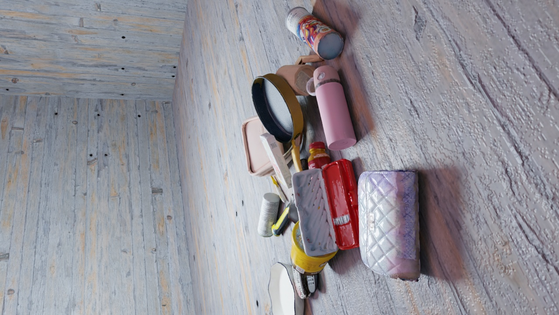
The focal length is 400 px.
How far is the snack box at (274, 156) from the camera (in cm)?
113.2
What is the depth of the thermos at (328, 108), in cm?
93.5
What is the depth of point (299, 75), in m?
1.023
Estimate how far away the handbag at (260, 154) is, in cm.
123.1
